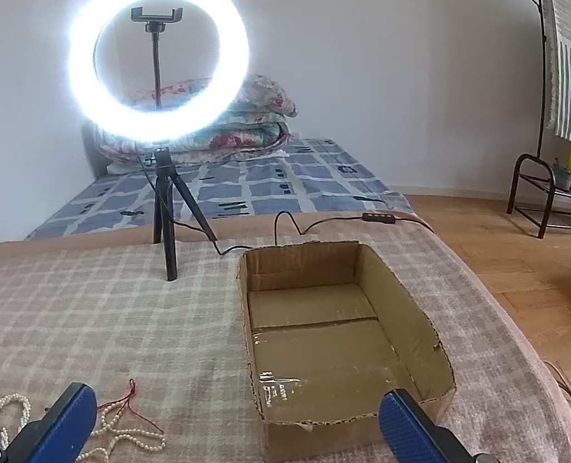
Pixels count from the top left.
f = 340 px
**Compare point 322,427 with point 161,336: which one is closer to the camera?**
point 322,427

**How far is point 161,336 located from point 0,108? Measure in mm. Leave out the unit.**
786

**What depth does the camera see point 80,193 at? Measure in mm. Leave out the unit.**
1069

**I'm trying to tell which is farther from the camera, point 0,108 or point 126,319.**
point 0,108

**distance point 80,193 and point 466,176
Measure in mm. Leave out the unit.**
2037

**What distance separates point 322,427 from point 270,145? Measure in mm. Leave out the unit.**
1163

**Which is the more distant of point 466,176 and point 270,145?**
point 466,176

